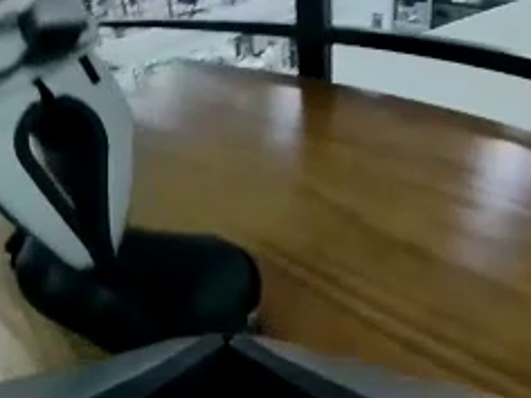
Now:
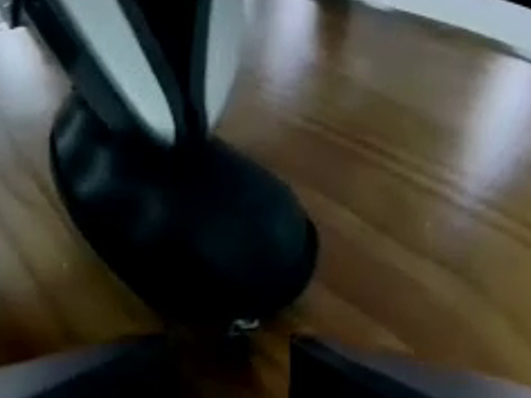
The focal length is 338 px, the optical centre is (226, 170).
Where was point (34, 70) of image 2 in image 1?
hidden
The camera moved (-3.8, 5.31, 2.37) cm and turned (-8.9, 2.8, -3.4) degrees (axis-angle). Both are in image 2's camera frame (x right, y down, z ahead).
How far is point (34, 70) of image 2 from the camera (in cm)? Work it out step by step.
In image 1: hidden, so can't triangulate
Depth ≈ 34.0 cm
